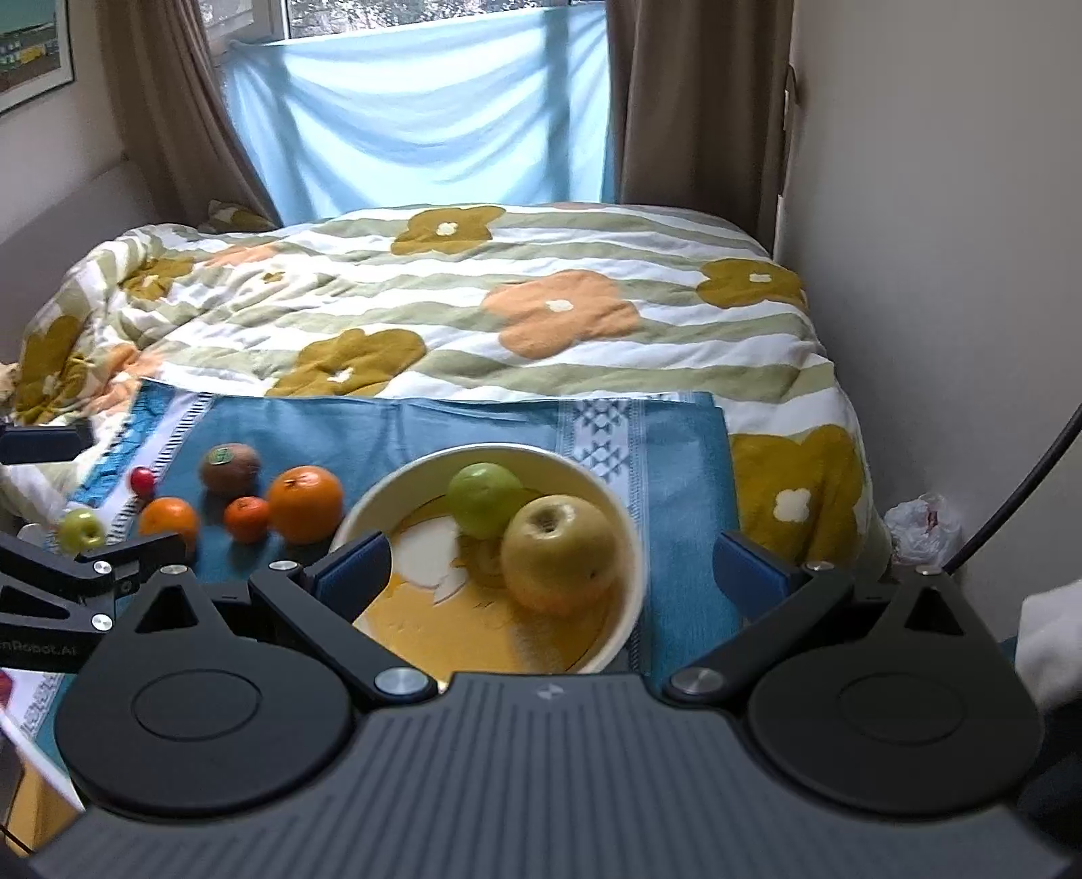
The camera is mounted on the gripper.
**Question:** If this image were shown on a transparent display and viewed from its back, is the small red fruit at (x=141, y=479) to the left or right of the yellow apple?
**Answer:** right

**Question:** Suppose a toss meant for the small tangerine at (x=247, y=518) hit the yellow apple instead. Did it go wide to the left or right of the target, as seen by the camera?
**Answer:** right

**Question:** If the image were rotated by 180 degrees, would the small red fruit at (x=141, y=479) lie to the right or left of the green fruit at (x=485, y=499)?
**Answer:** right

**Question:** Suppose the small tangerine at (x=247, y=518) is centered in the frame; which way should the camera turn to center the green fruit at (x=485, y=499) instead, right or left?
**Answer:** right

